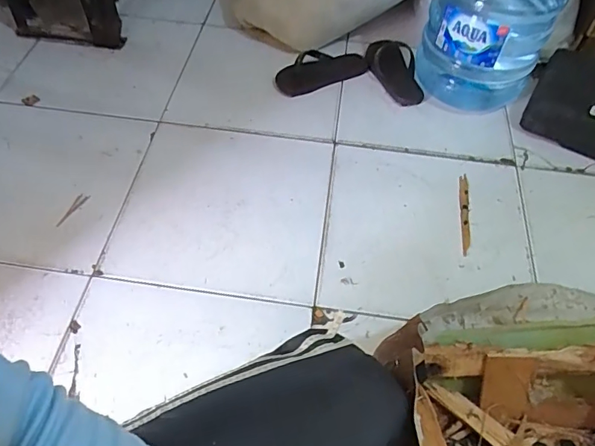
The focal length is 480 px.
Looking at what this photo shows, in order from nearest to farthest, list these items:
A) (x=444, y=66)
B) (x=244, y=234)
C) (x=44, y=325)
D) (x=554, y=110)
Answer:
1. (x=44, y=325)
2. (x=244, y=234)
3. (x=554, y=110)
4. (x=444, y=66)

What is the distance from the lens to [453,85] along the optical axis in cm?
111.3

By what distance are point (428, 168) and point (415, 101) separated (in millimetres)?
213

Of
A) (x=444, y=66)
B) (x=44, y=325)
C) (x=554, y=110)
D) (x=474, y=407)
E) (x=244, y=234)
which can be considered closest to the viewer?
(x=474, y=407)

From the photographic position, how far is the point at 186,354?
0.776 m

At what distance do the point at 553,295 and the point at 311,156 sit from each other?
519 mm

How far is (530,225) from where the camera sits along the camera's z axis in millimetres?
927

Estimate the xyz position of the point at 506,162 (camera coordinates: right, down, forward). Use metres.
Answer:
(0.451, -0.130, 1.027)

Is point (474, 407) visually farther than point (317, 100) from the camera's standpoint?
No

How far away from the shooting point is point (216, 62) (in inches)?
43.90

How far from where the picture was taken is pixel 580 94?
1.056m

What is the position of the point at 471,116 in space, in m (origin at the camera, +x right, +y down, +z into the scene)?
(0.405, -0.248, 1.107)

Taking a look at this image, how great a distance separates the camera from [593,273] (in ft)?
2.873

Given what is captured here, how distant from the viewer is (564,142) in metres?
1.019

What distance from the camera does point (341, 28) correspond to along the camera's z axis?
1.209 meters

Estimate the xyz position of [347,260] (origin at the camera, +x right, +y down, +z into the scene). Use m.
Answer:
(0.093, 0.070, 0.881)

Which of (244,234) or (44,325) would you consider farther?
(244,234)

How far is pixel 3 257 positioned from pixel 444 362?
2.477 ft

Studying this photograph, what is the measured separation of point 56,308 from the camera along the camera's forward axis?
0.785 m

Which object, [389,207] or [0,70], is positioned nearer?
[389,207]

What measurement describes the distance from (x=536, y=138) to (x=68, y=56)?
3.555 feet

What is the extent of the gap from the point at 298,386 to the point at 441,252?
52.1 centimetres

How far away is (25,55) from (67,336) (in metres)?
0.738
